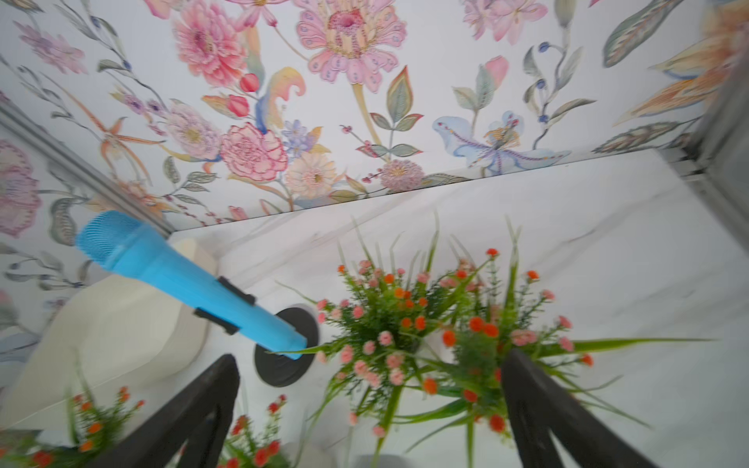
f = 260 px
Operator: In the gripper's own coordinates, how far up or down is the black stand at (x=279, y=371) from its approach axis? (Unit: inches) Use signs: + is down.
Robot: 10.6
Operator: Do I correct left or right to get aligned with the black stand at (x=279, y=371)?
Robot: left
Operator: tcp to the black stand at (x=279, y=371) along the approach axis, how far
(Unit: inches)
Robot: 7.7
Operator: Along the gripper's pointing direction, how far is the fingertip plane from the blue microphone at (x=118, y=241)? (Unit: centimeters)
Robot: 12.9
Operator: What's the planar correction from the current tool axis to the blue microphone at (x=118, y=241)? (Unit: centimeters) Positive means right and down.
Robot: [-21.2, 2.4]
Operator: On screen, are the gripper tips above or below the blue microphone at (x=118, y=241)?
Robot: below
